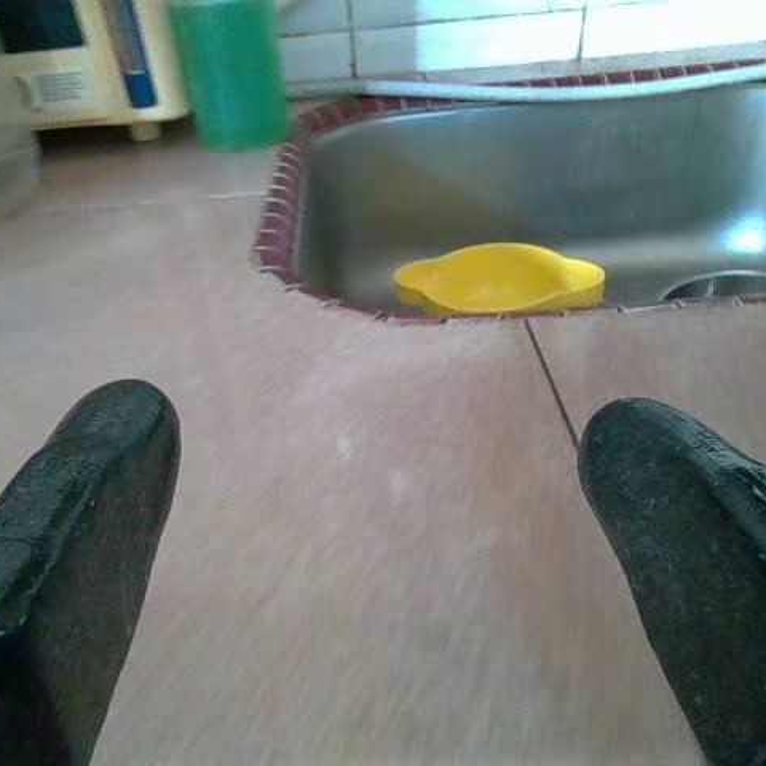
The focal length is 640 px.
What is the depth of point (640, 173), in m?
0.500
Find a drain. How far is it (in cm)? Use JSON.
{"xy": [722, 283], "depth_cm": 49.9}
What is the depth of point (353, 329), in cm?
22.4
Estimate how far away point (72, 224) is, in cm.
33.2
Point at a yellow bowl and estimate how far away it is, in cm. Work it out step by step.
Location: (498, 278)
Edges: (396, 286), (601, 270)
Size in the image = sqrt((601 - 396)^2 + (286 - 270)^2) = 206 px
Actual size ≈ 14.0 cm
Distance = focal length * actual size / size in the image = 640 * 14.0 / 206 = 43.5 cm
